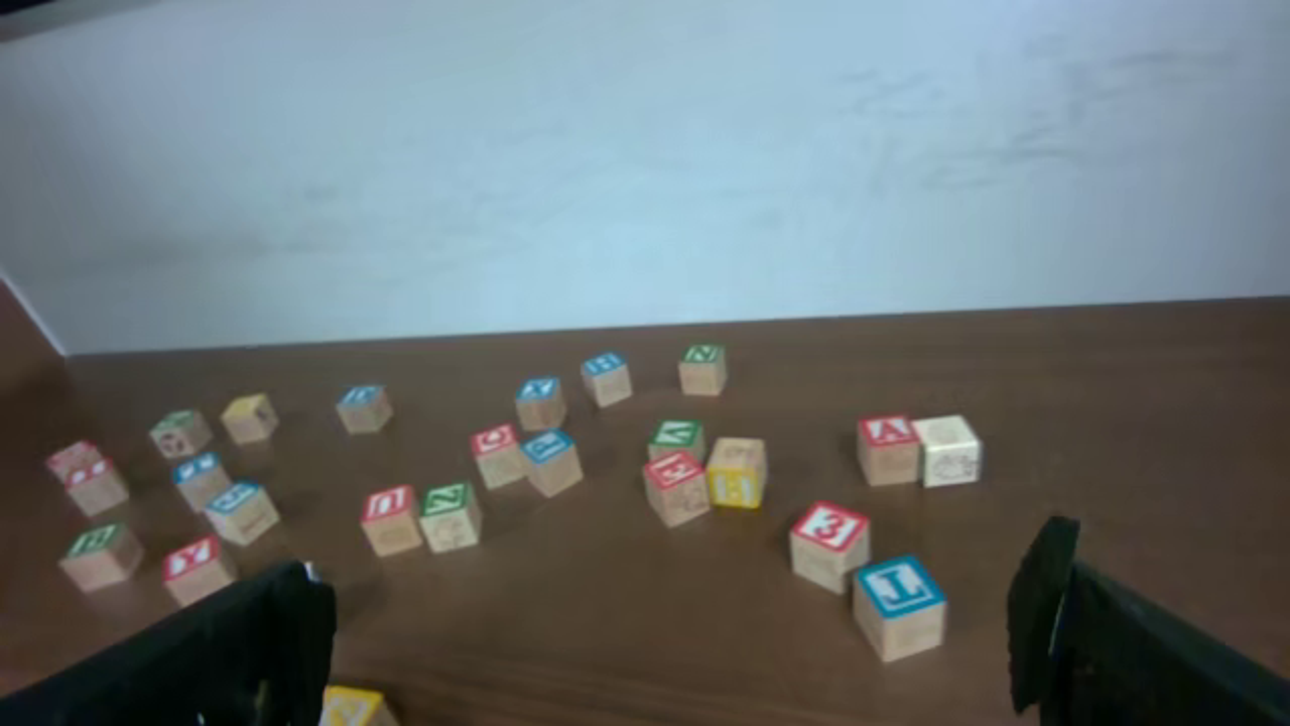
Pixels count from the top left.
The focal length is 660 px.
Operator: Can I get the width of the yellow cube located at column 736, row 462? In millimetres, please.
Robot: 36mm
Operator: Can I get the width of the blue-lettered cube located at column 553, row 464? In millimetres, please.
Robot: 34mm
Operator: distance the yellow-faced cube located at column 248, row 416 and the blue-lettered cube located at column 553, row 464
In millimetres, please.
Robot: 325mm
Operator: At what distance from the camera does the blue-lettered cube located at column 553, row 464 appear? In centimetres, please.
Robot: 44.6cm
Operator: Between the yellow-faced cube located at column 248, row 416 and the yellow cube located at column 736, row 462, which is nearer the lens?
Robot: the yellow cube
